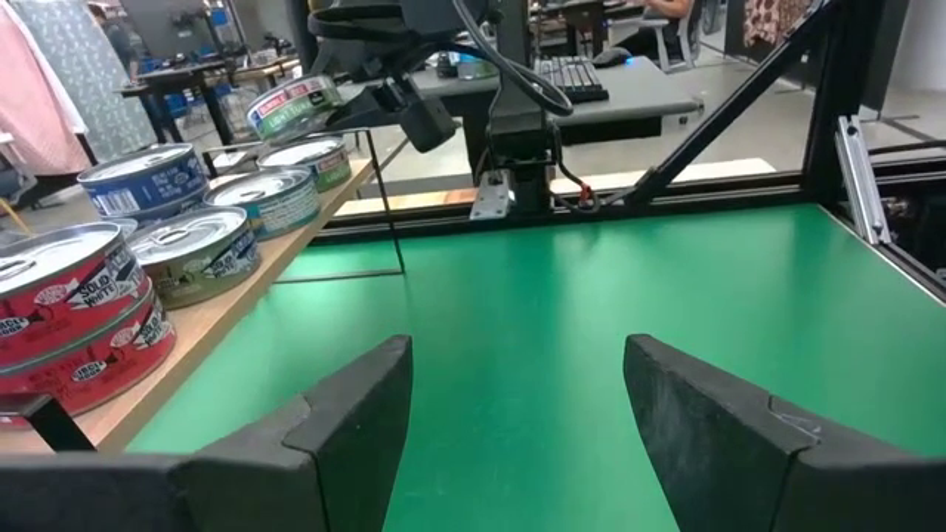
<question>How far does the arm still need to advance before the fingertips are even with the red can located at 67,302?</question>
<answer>8.6 cm.</answer>
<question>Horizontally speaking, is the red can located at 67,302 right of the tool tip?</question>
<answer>Nope.</answer>
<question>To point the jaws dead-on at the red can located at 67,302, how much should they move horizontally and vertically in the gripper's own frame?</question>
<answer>18.4 cm to the left, then 2.6 cm down.</answer>
